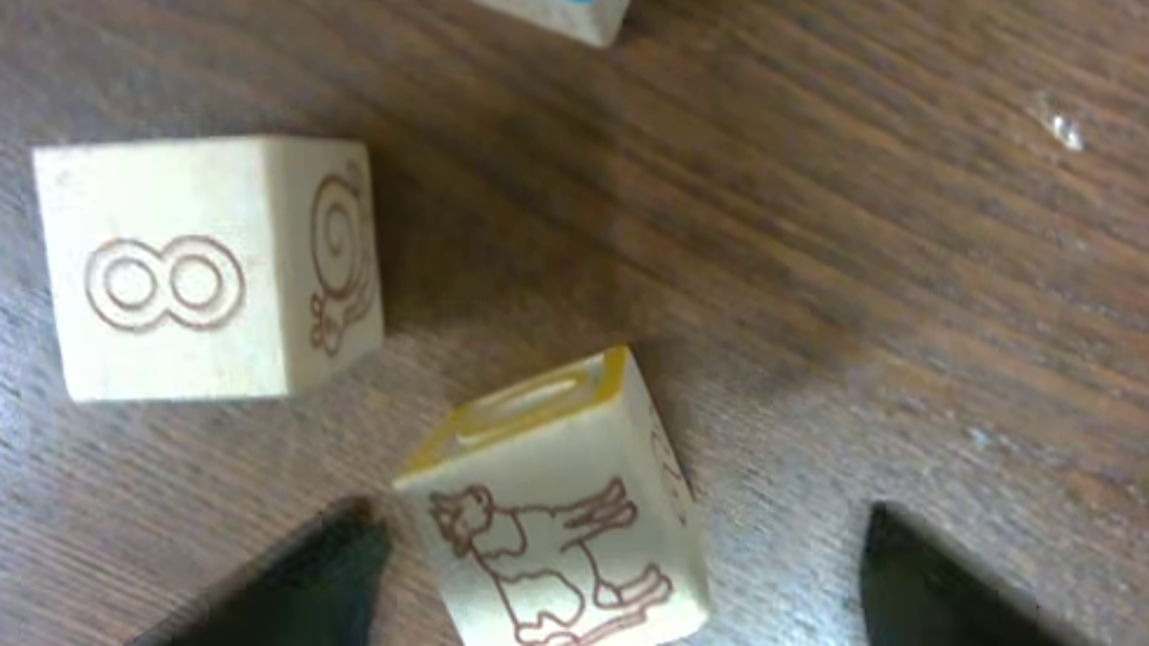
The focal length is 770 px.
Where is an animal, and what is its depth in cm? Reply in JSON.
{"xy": [572, 609], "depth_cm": 8.9}
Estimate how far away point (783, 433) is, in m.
0.117
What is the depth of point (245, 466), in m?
0.123
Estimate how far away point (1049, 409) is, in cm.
11.4
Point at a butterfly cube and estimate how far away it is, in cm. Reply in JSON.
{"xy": [541, 487], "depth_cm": 8.7}
